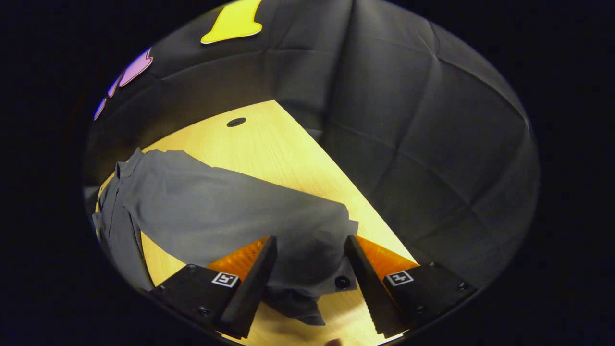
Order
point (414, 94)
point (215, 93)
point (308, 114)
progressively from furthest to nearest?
point (308, 114), point (215, 93), point (414, 94)

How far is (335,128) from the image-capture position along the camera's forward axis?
0.475m

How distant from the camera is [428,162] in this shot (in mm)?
295

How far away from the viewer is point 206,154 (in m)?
0.251

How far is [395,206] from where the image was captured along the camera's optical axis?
0.427 m

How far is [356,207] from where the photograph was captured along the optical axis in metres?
0.170

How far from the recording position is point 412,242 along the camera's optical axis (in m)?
0.414

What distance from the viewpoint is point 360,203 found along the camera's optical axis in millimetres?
173

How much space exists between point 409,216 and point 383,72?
0.473 meters

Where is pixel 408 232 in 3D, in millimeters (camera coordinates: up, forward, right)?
(-218, 419, 344)

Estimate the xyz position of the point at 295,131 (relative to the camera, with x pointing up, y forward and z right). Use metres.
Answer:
(0.103, 0.294, -0.026)

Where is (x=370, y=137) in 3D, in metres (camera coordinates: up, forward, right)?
(0.126, 0.392, 0.172)

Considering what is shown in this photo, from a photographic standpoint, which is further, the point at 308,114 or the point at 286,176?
the point at 308,114

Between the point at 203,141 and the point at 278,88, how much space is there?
11.86 inches

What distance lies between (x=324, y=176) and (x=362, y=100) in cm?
30.1

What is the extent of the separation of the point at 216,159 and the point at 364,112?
37.6cm

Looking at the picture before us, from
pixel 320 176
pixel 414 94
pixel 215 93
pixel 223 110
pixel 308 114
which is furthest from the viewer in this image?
pixel 308 114

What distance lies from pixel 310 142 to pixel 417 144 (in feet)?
0.872

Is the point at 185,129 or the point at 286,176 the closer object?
the point at 286,176

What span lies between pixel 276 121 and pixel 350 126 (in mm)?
222

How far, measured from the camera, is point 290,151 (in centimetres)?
24.6

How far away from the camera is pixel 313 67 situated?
0.365m

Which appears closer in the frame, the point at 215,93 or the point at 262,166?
the point at 262,166
